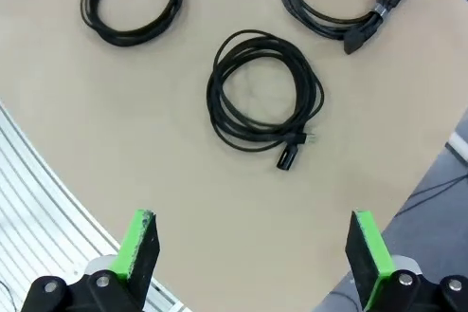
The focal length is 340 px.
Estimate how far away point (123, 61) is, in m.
0.44
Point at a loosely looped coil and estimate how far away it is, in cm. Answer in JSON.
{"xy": [214, 100], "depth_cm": 41.5}
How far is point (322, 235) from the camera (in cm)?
39.7
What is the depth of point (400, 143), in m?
0.41
